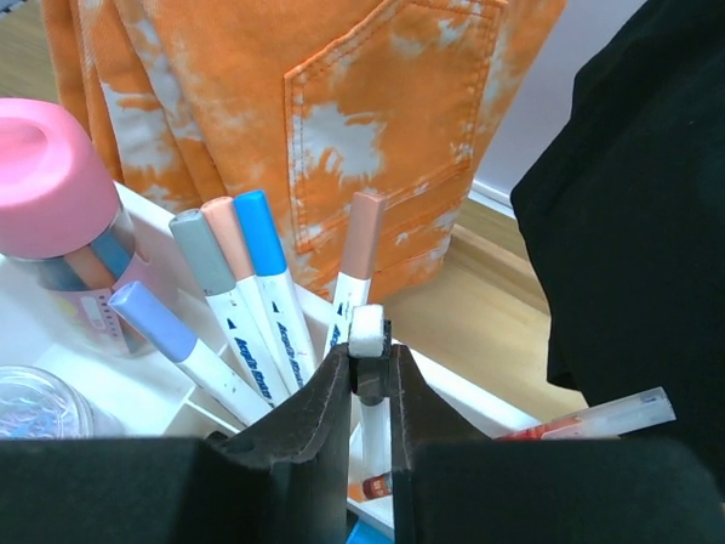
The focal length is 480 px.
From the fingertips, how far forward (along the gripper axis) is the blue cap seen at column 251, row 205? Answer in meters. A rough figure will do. Estimated 0.05 meters.
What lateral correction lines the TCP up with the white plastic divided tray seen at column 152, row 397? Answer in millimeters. 109 millimeters left, roughly.
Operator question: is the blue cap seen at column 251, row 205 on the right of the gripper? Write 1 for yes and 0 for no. 0
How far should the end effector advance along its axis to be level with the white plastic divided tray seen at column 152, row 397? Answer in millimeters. Roughly 28 millimeters ahead of the tips.
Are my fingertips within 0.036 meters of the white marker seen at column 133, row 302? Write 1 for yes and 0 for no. 0
